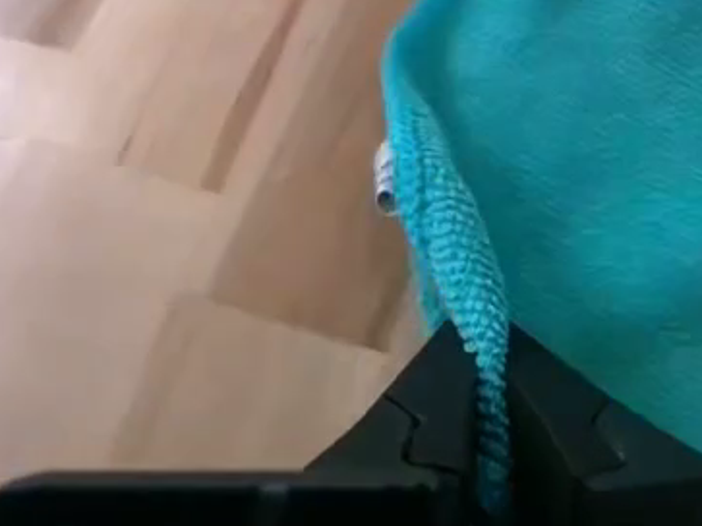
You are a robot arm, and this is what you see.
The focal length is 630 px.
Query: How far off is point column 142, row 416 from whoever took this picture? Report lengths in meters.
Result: 0.124 m
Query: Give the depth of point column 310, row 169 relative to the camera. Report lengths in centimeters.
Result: 13.2 cm
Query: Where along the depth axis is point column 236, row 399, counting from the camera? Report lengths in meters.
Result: 0.122 m
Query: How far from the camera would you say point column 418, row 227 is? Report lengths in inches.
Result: 4.3 in
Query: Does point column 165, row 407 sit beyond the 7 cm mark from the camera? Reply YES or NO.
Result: YES
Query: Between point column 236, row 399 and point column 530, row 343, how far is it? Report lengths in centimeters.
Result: 5.9 cm
